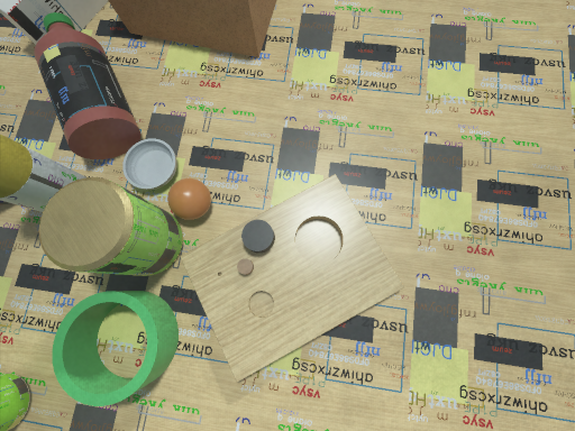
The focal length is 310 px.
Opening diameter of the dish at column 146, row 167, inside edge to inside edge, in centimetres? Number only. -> 5
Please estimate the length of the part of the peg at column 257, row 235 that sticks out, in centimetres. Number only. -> 2
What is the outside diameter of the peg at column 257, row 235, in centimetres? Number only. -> 3
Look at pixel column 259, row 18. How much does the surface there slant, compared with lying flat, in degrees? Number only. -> 90
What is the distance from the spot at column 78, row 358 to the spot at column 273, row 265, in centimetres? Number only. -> 20
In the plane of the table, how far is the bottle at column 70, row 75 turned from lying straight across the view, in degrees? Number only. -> 63
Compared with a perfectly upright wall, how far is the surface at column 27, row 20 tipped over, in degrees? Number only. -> 0
